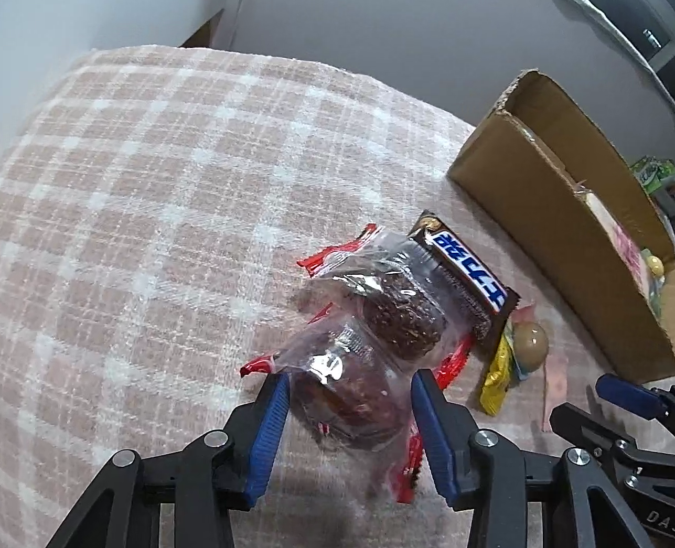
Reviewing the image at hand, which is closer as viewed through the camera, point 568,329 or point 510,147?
point 510,147

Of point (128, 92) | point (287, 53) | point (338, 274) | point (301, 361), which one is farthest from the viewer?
point (287, 53)

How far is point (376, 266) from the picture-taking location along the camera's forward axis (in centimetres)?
13.4

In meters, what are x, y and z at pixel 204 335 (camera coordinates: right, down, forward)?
(-0.055, 0.025, 0.124)

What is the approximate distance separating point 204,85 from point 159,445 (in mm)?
208

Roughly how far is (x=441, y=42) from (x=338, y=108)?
499mm

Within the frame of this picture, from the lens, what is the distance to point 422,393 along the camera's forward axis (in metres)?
0.099

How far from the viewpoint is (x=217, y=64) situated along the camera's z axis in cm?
18.5

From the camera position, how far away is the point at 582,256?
0.513ft

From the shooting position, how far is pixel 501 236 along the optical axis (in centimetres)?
19.3

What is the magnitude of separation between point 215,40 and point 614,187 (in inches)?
29.10

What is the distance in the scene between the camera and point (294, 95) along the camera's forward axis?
0.190 meters

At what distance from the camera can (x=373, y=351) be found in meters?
0.119

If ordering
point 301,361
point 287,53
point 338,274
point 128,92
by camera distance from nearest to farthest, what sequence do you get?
1. point 301,361
2. point 338,274
3. point 128,92
4. point 287,53

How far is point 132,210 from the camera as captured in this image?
13.5cm

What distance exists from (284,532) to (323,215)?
0.487ft

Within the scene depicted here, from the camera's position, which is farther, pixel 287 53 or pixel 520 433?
pixel 287 53

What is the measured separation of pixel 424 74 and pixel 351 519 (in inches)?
28.44

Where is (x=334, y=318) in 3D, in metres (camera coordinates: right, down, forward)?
(-0.001, 0.017, 0.126)

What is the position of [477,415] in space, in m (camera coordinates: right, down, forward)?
(0.071, 0.071, 0.142)

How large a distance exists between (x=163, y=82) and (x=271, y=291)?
6.69 inches

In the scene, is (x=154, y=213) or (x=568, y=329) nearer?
(x=154, y=213)

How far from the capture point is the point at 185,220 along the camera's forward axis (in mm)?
141
